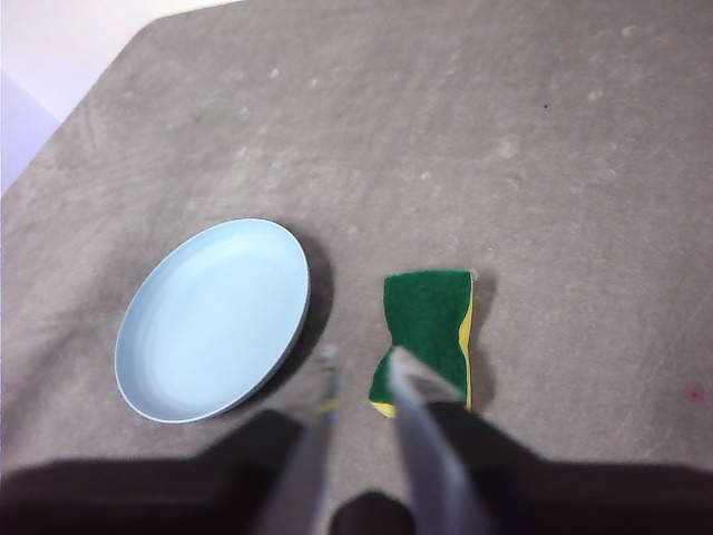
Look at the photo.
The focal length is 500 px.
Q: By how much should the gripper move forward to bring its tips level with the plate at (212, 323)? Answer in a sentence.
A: The axial distance from the jaws to the plate at (212, 323) is 302 mm.
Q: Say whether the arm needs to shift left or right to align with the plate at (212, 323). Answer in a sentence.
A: To reach the plate at (212, 323), the hand has to go left.
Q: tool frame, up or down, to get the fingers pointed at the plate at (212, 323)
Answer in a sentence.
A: For pointing at the plate at (212, 323), the required vertical shift in the gripper's frame is down.
